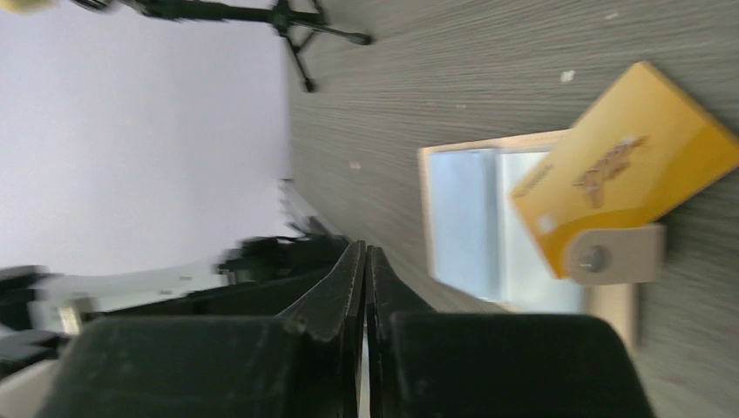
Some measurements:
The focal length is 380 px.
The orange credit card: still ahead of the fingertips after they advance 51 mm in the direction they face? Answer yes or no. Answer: No
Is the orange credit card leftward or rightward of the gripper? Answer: Right
